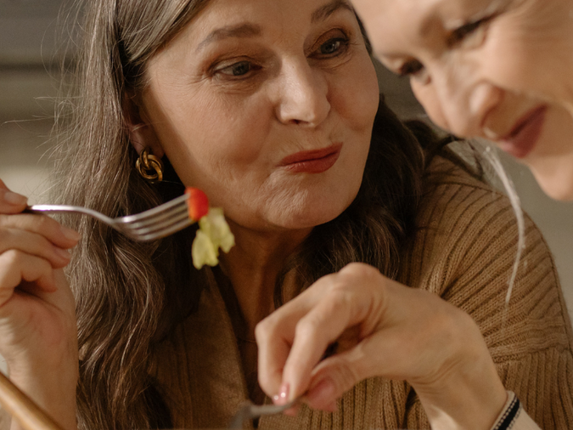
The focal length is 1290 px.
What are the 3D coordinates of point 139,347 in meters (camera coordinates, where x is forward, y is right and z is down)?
(1.50, -0.17, 0.15)

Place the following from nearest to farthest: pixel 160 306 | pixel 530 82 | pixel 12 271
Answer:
pixel 530 82
pixel 12 271
pixel 160 306

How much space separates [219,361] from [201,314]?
71mm

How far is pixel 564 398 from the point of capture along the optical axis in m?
1.43

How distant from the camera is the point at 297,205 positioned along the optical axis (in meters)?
1.45

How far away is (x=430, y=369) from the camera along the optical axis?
3.56 feet

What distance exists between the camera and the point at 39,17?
2.20 meters

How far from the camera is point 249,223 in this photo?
152 centimetres

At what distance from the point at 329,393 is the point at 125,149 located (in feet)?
2.15

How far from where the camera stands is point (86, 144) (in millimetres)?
1597

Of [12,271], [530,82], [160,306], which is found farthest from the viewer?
[160,306]

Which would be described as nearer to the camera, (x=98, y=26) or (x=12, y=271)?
(x=12, y=271)

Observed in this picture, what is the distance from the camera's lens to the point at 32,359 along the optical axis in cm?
136

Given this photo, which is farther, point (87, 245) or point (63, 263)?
point (87, 245)

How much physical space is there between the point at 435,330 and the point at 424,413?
0.28m

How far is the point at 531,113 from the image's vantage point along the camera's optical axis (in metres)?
0.87

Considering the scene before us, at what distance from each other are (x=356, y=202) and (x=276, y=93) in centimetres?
22

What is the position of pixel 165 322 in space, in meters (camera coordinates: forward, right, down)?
(1.54, -0.14, 0.13)

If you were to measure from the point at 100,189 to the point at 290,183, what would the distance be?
26cm

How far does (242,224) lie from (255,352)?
155 mm

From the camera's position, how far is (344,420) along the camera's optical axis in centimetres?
146

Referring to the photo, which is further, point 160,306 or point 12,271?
point 160,306

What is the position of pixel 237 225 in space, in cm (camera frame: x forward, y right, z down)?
(157, -6, 1)
